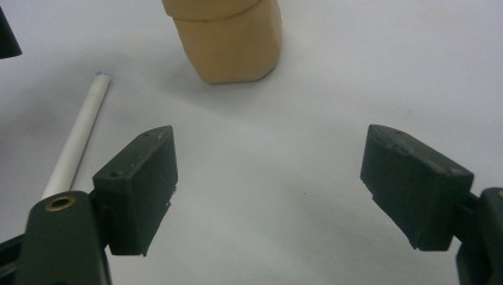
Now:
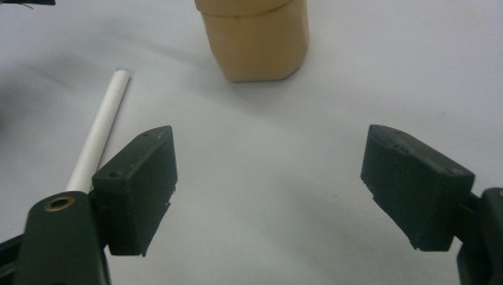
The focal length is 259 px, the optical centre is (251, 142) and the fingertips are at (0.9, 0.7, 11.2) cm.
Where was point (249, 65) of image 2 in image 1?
[223, 68]
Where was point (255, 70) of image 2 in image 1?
[229, 72]
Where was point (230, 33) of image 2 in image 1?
[200, 37]
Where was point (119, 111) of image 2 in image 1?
[98, 116]
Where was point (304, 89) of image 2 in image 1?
[279, 89]
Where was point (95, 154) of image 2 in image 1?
[74, 159]
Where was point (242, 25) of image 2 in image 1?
[211, 29]
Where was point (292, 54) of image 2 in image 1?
[264, 55]
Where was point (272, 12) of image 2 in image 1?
[238, 15]
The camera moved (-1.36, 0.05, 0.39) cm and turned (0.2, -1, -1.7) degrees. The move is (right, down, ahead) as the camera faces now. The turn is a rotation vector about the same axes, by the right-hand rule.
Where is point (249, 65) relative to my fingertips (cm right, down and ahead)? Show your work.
In image 1: (223, 68)
Lens distortion: small
Without the rotation = (223, 68) rotated by (-0.2, 1, 1.7) degrees = (230, 68)
Parallax in x = 230 - 249 = -19 px
Pixels from centre = 230 - 251 = -21 px
Depth = (focal length * move right - pixels from centre * move ahead) / parallax = (259 * (-1.36) - (-21) * 0.39) / (-19) = (-352.24 - (-8.19)) / (-19) = -344.05 / (-19) = 18.1 cm
Right of the camera = (x - centre x) * depth / focal length = (249 - 251) * 18.1 / 259 = -0.1 cm
Down from the camera = (y - centre y) * depth / focal length = (65 - 142) * 18.1 / 259 = -5.4 cm
Offset = (right, down, depth) - fingertips = (-0.1, -5.4, 18.1) - (0.9, 0.7, 11.2) = (-1.0, -6.1, 6.9) cm
If I closed now, would that point be between the fingertips? no
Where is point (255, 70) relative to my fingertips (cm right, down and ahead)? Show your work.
In image 1: (229, 72)
Lens distortion: small
Without the rotation = (229, 72) rotated by (-0.2, 1, 1.7) degrees = (236, 73)
Parallax in x = 236 - 255 = -19 px
Pixels from centre = 236 - 251 = -15 px
Depth = (focal length * move right - pixels from centre * move ahead) / parallax = (259 * (-1.36) - (-15) * 0.39) / (-19) = (-352.24 - (-5.85)) / (-19) = -346.39 / (-19) = 18.2 cm
Right of the camera = (x - centre x) * depth / focal length = (255 - 251) * 18.2 / 259 = 0.3 cm
Down from the camera = (y - centre y) * depth / focal length = (70 - 142) * 18.2 / 259 = -5.1 cm
Offset = (right, down, depth) - fingertips = (0.3, -5.1, 18.2) - (0.9, 0.7, 11.2) = (-0.6, -5.8, 7.0) cm
If I closed now, would that point be between the fingertips? no
